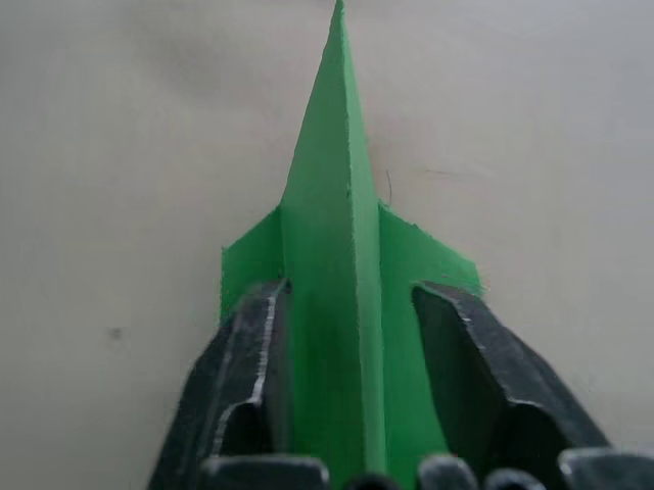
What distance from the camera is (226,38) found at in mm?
160

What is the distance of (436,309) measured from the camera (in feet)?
0.273

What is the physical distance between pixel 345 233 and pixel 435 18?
134mm

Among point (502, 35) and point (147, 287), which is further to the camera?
point (502, 35)

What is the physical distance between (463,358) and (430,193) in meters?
0.082

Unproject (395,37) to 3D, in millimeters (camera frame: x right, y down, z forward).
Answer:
(28, -86, 166)

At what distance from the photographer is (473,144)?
0.152m

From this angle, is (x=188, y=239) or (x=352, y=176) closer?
(x=352, y=176)

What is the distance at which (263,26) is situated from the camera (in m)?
0.163

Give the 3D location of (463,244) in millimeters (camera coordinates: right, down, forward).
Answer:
(46, 1, 137)

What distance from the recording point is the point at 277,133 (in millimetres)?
147

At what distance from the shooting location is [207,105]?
14.9cm

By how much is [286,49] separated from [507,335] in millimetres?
138

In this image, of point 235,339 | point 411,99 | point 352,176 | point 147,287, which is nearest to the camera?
point 235,339

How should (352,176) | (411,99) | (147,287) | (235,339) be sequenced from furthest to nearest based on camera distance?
(411,99) → (147,287) → (352,176) → (235,339)

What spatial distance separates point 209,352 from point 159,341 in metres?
0.060

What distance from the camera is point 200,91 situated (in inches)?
5.93

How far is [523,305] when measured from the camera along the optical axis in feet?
0.430

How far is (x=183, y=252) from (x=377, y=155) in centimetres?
7.6

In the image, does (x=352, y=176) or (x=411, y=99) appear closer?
(x=352, y=176)

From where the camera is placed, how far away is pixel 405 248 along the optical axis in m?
0.126

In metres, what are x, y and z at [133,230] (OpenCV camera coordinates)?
(-0.064, -0.004, 0.131)

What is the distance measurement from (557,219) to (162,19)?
171mm
